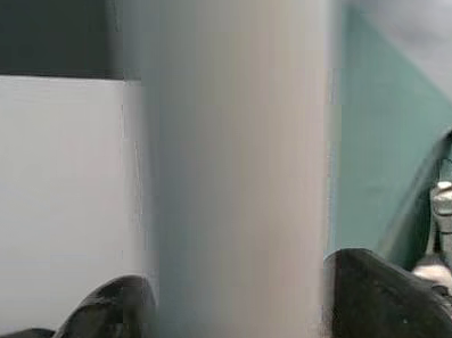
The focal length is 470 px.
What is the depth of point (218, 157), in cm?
6.7
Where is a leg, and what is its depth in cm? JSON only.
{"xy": [236, 242], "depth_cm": 7.0}
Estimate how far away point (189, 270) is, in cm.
7.3
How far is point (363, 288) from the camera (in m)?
0.08
